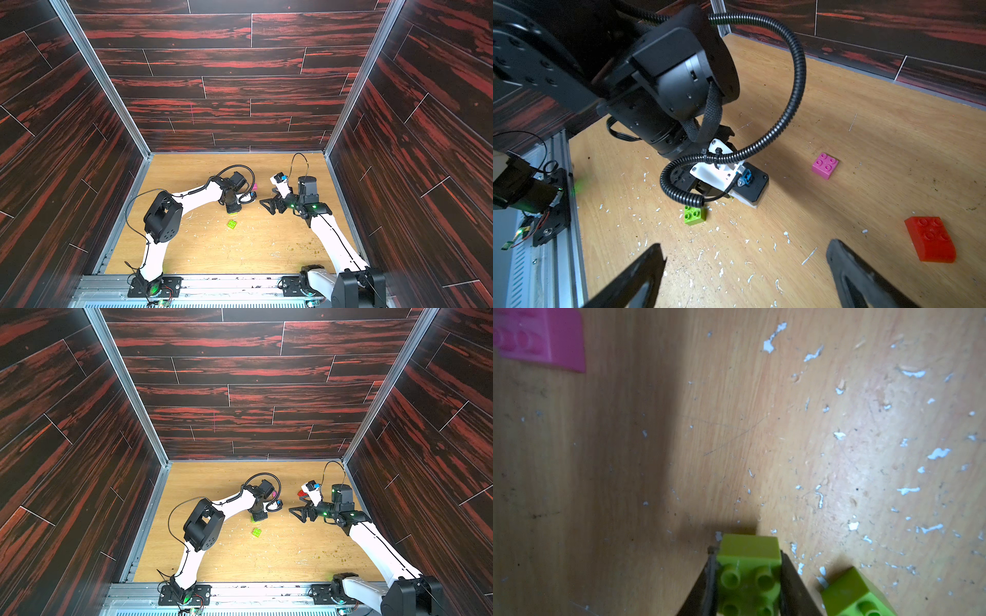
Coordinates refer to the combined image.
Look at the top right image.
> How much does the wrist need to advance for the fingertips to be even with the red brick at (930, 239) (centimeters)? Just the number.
8.4
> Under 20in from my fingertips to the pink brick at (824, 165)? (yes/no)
yes
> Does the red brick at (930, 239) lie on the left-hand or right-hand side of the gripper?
right
